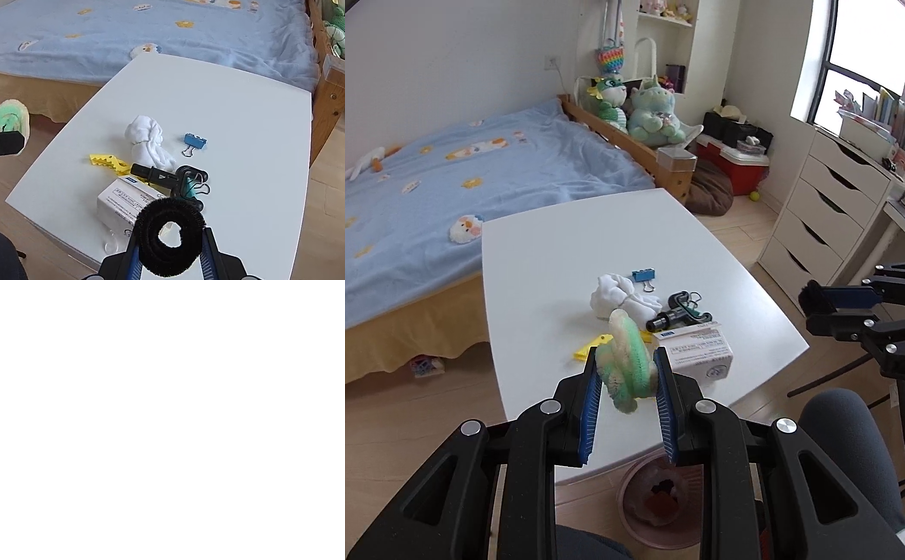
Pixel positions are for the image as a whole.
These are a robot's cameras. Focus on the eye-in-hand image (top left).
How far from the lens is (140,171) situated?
0.831ft

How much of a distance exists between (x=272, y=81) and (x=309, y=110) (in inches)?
3.46

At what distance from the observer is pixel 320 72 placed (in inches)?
19.29

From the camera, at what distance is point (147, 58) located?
0.48 meters

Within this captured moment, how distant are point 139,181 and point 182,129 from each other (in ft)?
0.38

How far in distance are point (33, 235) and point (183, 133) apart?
2.334 feet

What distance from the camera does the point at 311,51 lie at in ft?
1.75

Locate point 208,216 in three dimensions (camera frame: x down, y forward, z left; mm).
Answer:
(79, 246, -38)

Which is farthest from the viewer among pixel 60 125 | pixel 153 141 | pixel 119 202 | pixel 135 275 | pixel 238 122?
pixel 60 125

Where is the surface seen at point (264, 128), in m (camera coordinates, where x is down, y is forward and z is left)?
(-0.018, 0.332, -0.130)

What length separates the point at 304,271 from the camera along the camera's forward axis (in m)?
0.60

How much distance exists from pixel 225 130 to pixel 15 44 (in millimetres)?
946

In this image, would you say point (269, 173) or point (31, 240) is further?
point (31, 240)

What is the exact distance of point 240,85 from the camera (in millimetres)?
403

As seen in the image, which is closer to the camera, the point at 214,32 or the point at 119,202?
the point at 119,202

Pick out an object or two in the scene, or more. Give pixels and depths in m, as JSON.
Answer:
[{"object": "black fuzzy scrunchie", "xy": [170, 237], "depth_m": 0.232}]

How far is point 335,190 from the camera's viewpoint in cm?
79.1

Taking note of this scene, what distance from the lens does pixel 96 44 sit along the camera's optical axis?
66.4 cm
